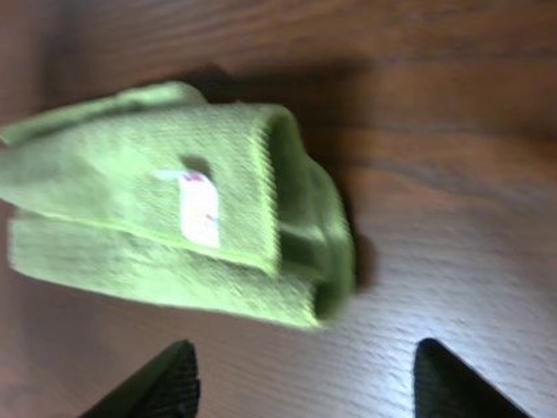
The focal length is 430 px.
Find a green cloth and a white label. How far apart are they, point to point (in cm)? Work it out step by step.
Green cloth: pixel (98, 242), depth ~ 25.8 cm
White label: pixel (199, 194), depth ~ 17.4 cm
Gap in the image plane ~ 8.4 cm
Depth gap = 25.8 - 17.4 = 8.4 cm
Distance = sqrt(gap in the image plane**2 + depth gap**2) = sqrt(8.4**2 + 8.4**2) = 11.9 cm
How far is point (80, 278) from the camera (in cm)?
27.6
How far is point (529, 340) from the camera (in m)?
0.140
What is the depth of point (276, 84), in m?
0.192
